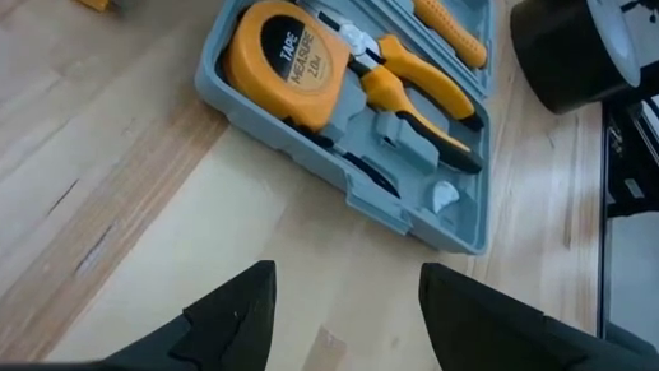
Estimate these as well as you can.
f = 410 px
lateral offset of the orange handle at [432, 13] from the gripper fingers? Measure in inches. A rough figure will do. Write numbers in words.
Three inches to the right.
